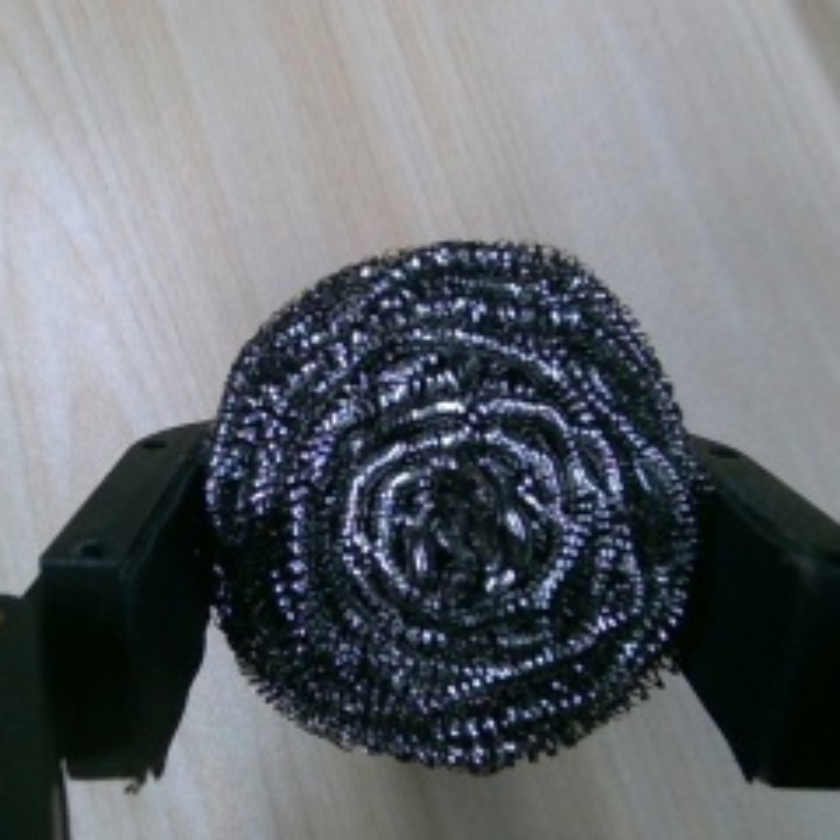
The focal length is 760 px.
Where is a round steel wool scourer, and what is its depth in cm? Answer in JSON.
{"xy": [453, 488], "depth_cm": 6.6}
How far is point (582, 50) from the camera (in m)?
0.142
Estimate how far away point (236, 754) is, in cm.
13.8
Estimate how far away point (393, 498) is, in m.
0.067
